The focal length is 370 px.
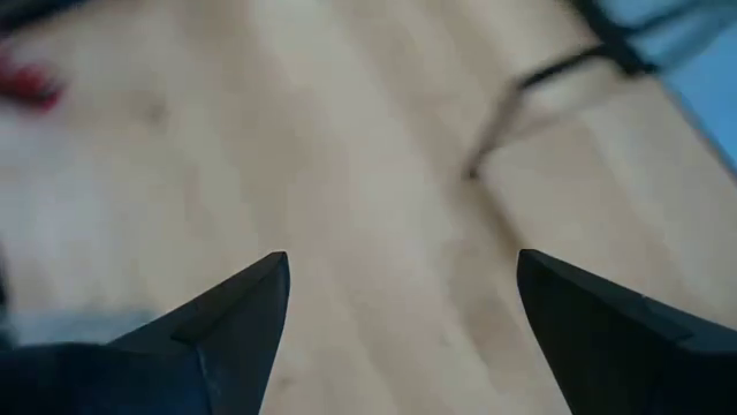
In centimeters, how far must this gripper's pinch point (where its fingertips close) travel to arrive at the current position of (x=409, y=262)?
27.9

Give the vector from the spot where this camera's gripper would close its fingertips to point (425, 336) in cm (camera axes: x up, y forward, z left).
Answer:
(-10.7, 25.8, -4.5)

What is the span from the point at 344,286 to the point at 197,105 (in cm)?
27.7

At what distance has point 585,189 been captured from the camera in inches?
13.50

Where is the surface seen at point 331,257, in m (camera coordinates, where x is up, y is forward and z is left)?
(-0.051, 0.391, 0.040)

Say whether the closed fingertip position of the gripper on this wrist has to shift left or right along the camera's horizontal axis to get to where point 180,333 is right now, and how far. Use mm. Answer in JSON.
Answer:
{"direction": "left", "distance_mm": 42}

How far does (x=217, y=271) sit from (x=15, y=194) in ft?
0.89

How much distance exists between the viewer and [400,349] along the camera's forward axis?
0.37 metres

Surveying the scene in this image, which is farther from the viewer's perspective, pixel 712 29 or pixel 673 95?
pixel 712 29

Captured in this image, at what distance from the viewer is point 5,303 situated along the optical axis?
0.41 meters

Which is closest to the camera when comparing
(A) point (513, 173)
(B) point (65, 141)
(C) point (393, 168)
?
(A) point (513, 173)

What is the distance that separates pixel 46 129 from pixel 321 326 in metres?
0.42

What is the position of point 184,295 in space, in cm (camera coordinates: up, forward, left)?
(-9.2, 39.3, 19.5)

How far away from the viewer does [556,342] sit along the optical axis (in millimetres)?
89

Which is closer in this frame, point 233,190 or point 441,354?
point 441,354

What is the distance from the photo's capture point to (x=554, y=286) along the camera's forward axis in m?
0.09

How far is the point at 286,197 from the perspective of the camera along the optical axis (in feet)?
1.34

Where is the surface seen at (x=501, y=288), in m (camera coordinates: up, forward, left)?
(-0.080, 0.372, -0.132)

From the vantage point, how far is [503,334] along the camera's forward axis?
0.36 meters

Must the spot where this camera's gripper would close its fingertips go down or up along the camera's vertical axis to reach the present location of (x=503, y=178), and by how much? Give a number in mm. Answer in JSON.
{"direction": "up", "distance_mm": 48}

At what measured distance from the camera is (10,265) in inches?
16.37

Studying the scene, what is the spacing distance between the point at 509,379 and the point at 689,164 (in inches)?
10.26

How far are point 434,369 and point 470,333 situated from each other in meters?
0.05

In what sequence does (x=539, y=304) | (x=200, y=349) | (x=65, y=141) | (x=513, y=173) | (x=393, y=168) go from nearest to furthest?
(x=200, y=349)
(x=539, y=304)
(x=513, y=173)
(x=393, y=168)
(x=65, y=141)

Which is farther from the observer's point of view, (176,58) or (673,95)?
(176,58)

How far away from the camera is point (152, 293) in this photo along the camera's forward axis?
0.40 meters

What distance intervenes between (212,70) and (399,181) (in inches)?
10.50
